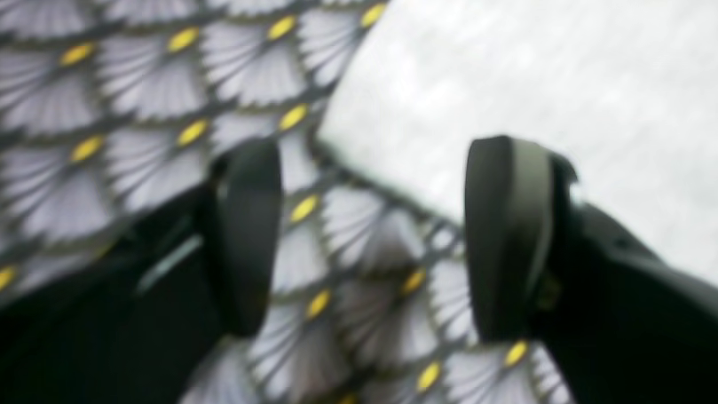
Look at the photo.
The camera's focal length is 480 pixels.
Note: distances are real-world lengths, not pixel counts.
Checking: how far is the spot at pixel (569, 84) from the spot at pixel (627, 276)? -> Around 10.3 cm
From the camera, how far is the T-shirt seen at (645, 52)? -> Around 15.8 cm
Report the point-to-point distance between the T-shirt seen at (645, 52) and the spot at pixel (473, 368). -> Around 11.9 cm
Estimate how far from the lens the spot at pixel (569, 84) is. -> Around 15.4 cm
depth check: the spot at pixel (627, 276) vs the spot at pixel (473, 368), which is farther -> The spot at pixel (473, 368)
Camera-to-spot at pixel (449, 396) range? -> Around 14.3 cm
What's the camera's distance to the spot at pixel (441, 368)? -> Around 14.4 cm
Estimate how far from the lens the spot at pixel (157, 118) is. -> Around 14.0 cm
